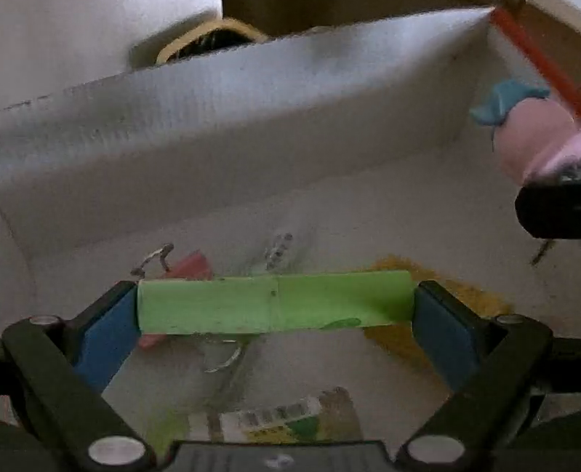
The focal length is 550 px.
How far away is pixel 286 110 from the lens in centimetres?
25.7

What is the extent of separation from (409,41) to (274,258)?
0.410 feet

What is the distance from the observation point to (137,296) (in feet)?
0.439

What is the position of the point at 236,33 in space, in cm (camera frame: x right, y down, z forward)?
(-11.5, -43.1, 110.5)

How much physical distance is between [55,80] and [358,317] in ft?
3.437

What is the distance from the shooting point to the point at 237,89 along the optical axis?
0.236 metres

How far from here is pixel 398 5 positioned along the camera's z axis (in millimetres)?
1666

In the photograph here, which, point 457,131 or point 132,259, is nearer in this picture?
point 132,259

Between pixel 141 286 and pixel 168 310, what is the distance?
1.0 cm

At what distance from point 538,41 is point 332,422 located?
1.737 metres

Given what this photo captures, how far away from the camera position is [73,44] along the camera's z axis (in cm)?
96.7

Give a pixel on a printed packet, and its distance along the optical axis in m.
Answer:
[283,418], 0.199 m

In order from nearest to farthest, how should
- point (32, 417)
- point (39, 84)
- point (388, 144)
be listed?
point (32, 417)
point (388, 144)
point (39, 84)

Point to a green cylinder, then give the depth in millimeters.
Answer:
[275,301], 137 millimeters

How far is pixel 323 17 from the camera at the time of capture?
5.303 ft

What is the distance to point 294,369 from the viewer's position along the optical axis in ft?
0.820

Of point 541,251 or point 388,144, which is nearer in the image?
point 541,251

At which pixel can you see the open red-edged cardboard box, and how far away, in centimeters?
(209,104), 23.6 centimeters

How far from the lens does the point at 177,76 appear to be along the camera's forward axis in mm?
219

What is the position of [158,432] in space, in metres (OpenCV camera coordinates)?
(-0.057, 0.089, 0.227)
